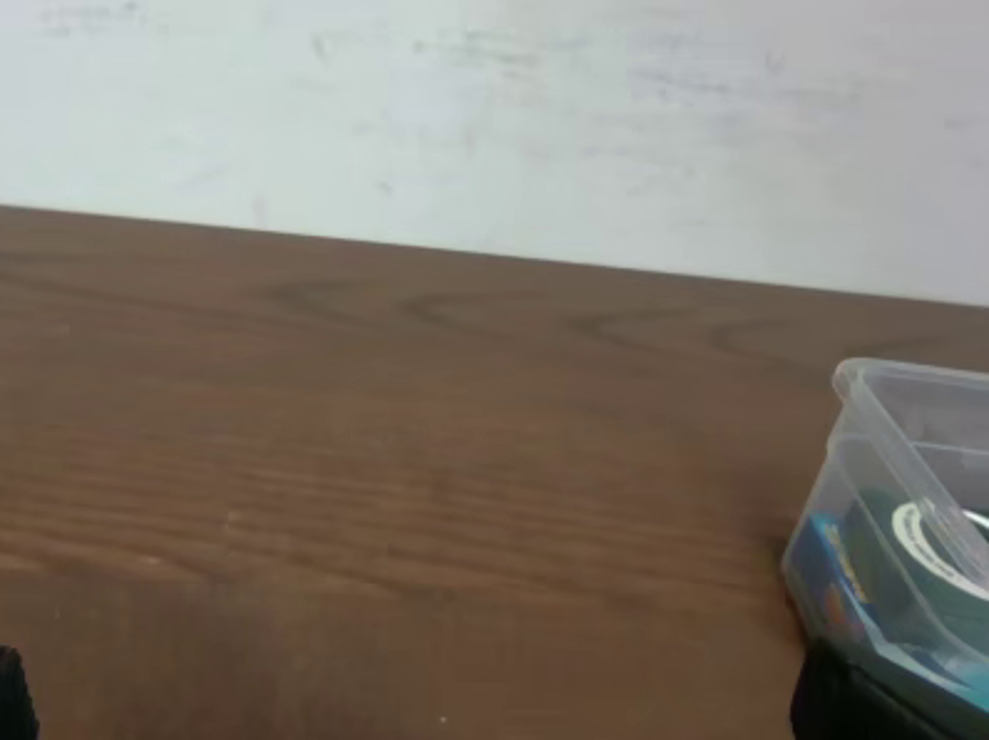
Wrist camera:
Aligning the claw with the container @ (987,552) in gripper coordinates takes 0.176 m to the right and 0.073 m down.
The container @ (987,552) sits 0.227 m from the gripper's fingertips.
